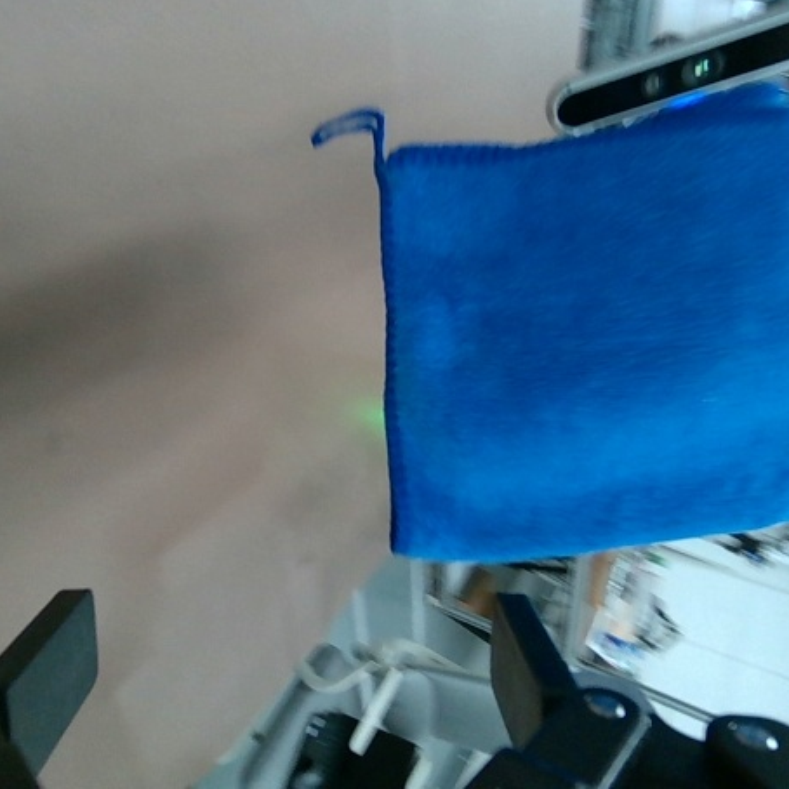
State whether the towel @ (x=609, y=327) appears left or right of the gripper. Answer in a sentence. To grasp the towel @ (x=609, y=327), the jaws have to slide right.
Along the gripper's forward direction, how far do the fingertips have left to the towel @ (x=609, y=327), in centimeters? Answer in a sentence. Measured along the approach axis, the fingertips are short of the towel @ (x=609, y=327) by 3.7 cm.
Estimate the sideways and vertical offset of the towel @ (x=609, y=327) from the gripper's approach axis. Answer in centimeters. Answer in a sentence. In the end effector's frame, pointing the fingers straight at the towel @ (x=609, y=327) calls for a shift of 9.0 cm right and 7.4 cm up.
